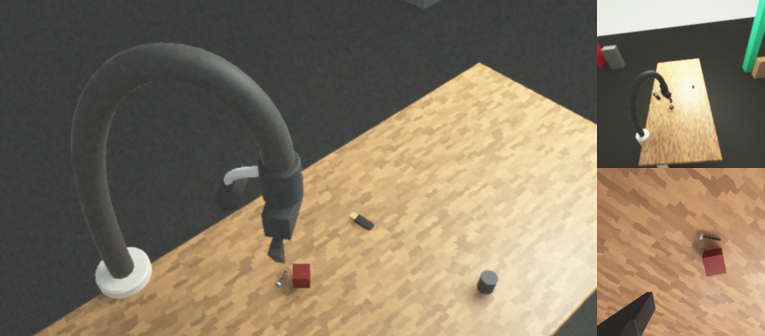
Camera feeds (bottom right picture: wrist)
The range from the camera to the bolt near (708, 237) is 20 centimetres.
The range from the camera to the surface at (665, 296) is 26 centimetres.
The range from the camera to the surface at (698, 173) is 18 centimetres.
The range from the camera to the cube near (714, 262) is 19 centimetres.
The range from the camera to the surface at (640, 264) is 25 centimetres.
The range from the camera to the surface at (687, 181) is 19 centimetres.
